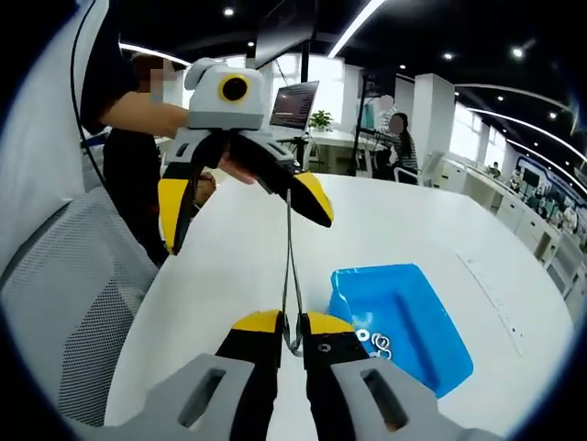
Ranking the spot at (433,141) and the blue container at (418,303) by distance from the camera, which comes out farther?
the spot at (433,141)
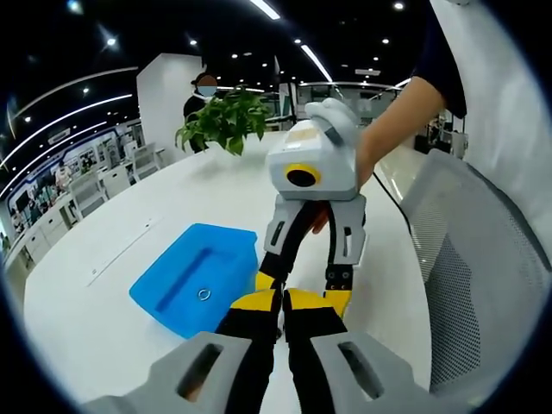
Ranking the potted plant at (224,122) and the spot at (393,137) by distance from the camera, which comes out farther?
the potted plant at (224,122)
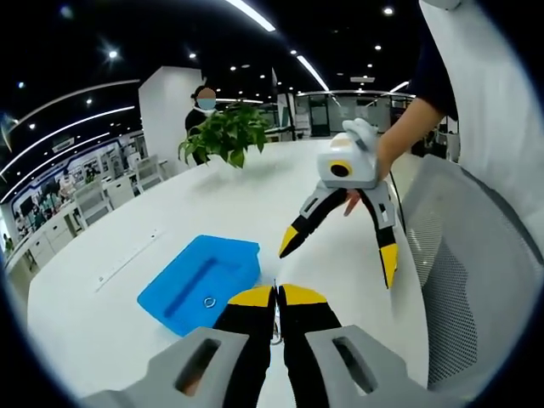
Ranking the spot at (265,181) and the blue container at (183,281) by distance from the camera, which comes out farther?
the spot at (265,181)
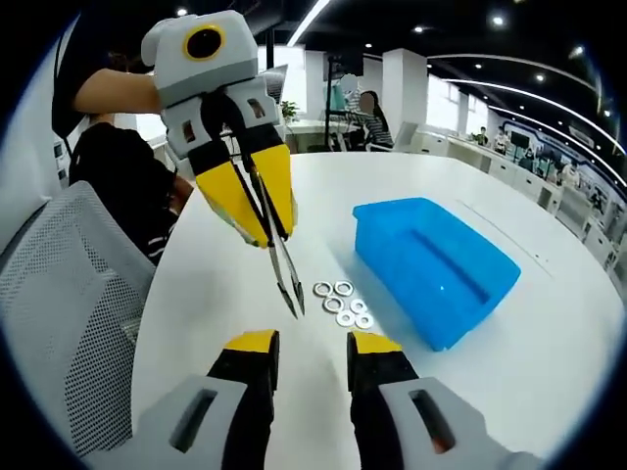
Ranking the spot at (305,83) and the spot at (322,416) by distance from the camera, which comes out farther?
the spot at (305,83)
